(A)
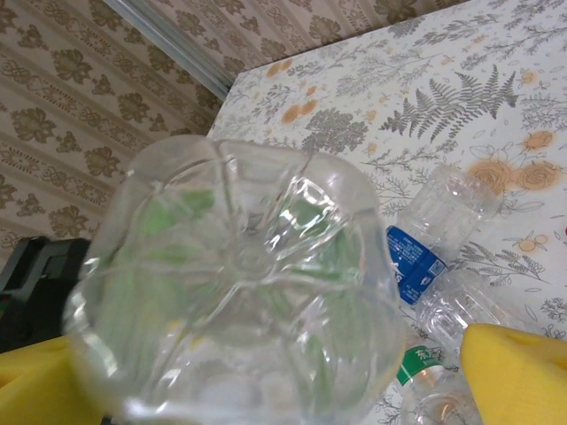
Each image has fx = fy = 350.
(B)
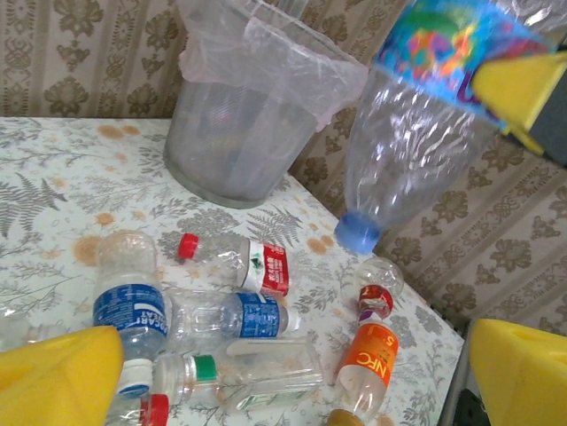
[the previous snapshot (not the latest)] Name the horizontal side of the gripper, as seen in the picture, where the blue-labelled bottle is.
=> right
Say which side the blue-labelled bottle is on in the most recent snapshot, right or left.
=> left
